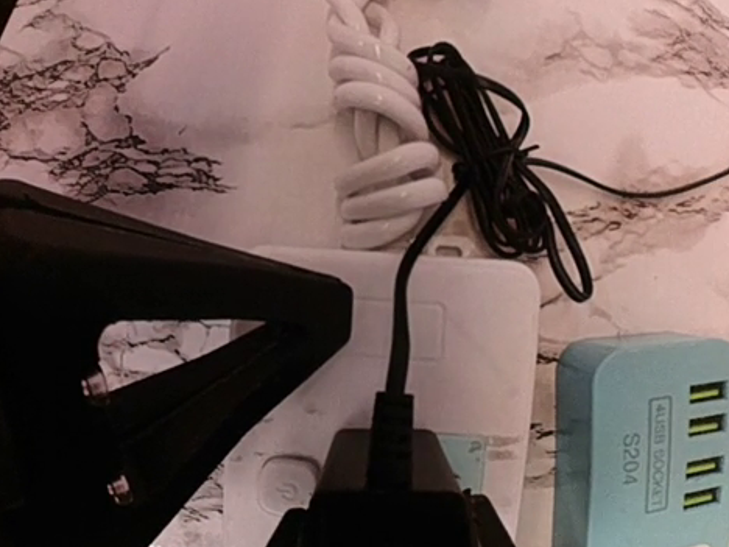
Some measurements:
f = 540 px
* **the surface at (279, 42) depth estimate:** 6.6 in
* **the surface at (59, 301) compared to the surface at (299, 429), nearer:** The surface at (59, 301)
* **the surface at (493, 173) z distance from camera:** 5.7 in
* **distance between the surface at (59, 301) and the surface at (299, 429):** 3.1 in
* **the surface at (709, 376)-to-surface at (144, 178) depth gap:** 1.7 in
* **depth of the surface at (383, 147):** 5.9 in
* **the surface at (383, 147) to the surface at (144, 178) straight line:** 3.2 in
